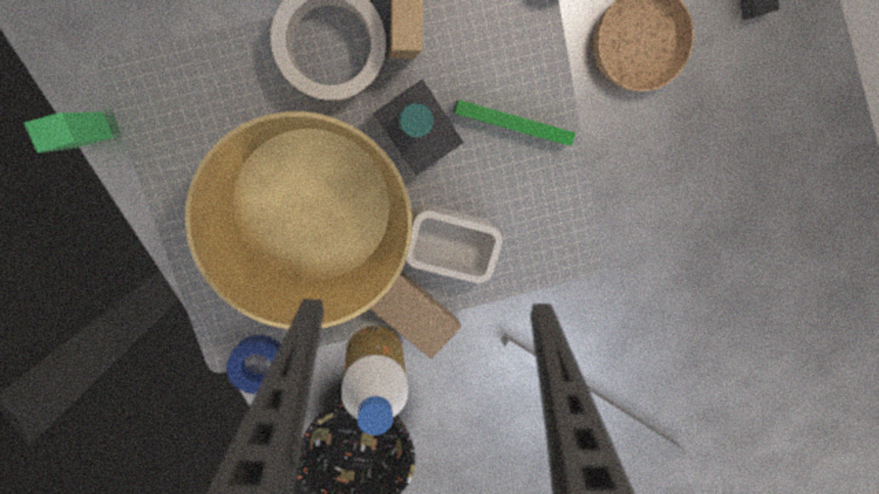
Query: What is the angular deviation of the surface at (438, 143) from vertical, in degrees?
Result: 90
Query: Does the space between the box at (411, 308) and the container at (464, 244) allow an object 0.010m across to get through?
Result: yes
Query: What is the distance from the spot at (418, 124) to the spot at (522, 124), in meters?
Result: 0.140
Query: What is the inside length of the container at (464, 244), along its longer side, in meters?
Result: 0.078
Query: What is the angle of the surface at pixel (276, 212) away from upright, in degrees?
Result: 90
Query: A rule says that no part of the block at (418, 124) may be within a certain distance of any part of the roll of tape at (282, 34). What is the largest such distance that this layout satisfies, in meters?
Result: 0.023
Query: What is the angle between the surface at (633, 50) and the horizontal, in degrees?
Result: 0
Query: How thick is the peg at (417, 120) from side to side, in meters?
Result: 0.027
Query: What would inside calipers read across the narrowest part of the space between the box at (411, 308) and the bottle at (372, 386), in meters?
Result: 0.006
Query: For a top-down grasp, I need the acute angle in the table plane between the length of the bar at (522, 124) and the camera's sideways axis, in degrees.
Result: 15
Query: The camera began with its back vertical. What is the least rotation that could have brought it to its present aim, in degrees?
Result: 75
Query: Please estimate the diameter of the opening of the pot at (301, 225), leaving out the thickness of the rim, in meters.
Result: 0.185
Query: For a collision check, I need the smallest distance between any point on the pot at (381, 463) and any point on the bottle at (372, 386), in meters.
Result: 0.014
